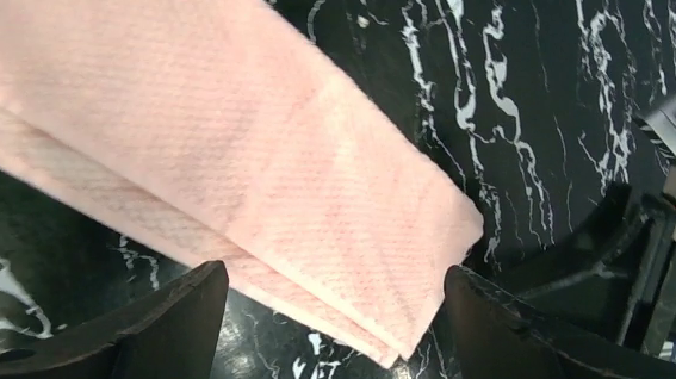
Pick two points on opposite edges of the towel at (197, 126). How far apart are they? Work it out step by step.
Actual size: about 13.3 cm
Endpoints: (136, 238), (265, 3)
Apparent size = sqrt((265 - 136)^2 + (238 - 3)^2) = 268 px
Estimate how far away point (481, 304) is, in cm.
11.0
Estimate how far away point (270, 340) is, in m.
0.26
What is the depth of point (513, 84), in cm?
35.2
